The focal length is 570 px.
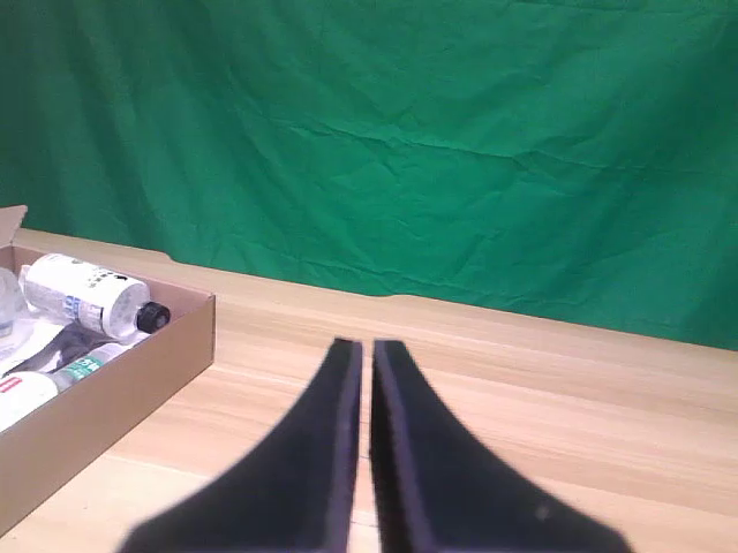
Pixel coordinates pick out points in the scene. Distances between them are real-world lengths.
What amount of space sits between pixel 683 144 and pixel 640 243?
0.180 metres

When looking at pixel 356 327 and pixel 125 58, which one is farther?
pixel 125 58

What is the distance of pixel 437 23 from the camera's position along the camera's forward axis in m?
0.998

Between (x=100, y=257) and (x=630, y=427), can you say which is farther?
(x=100, y=257)

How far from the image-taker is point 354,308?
0.769 m

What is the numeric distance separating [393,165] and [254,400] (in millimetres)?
641

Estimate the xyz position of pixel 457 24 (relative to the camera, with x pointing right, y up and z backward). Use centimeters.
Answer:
(15.7, 40.2, -99.2)

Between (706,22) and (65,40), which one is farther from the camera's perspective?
(65,40)

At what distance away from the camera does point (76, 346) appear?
560 millimetres

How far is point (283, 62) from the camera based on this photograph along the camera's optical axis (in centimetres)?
107.8

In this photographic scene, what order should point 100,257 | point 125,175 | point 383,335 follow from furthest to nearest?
point 125,175 → point 100,257 → point 383,335

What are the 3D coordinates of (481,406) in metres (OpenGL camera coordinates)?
(0.117, -0.155, -0.582)

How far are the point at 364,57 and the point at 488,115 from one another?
24.9cm

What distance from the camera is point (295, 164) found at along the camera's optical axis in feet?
3.734

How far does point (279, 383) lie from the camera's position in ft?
1.915

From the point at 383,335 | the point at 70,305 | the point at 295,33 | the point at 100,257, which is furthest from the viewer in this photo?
the point at 295,33

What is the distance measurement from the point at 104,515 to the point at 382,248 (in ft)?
2.608

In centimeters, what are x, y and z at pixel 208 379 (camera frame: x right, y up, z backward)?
(-16.1, -12.7, -57.8)

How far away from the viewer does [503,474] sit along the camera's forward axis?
0.072 meters

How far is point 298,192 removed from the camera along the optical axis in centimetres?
115.7

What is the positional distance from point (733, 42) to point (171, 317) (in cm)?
91.8

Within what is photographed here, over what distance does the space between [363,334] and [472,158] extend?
0.484 m

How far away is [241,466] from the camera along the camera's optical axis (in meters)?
0.073
